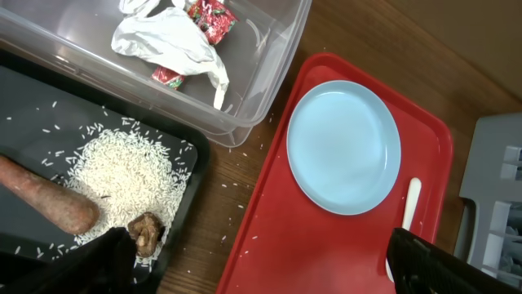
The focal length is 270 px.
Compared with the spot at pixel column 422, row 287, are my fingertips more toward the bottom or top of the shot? top
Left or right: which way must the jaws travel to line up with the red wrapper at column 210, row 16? left
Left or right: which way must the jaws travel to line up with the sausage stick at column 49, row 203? left
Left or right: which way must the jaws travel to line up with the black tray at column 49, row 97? left
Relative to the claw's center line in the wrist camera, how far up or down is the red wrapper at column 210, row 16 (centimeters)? up: 7.4
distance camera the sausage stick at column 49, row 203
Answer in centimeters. 24.5
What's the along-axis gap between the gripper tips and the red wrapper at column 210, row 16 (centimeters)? 27.5
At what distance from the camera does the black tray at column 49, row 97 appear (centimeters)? 27.3
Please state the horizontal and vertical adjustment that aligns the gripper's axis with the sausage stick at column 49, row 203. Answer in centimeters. left: 19.8, down: 8.3
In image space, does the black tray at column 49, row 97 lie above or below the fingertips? above
